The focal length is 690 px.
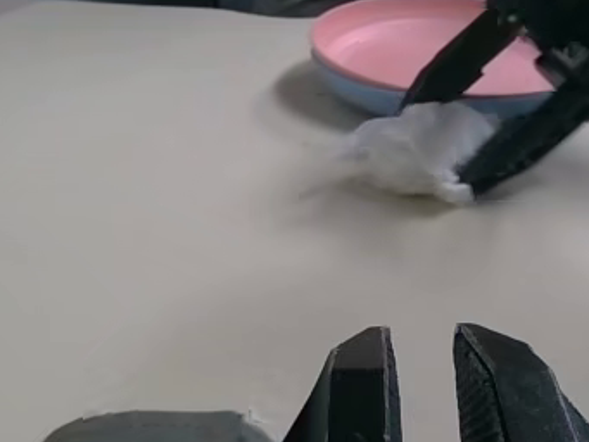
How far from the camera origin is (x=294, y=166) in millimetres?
368

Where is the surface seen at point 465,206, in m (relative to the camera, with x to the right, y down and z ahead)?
(0.082, -0.007, 0.322)

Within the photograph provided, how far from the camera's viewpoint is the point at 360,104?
1.308 feet

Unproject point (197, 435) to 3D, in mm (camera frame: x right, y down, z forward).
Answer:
(-23, 52, 163)

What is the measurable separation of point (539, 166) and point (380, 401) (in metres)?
0.31

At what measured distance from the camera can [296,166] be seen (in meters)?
0.37

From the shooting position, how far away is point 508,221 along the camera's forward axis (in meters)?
0.31

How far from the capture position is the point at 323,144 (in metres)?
0.39

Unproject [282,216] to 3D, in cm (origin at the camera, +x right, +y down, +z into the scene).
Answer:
(-0.5, -0.1, 32.5)

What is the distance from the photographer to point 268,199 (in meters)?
0.34

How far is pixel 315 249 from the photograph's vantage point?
29.9 centimetres

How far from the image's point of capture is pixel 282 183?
0.35 meters

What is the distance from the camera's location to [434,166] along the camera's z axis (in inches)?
11.98
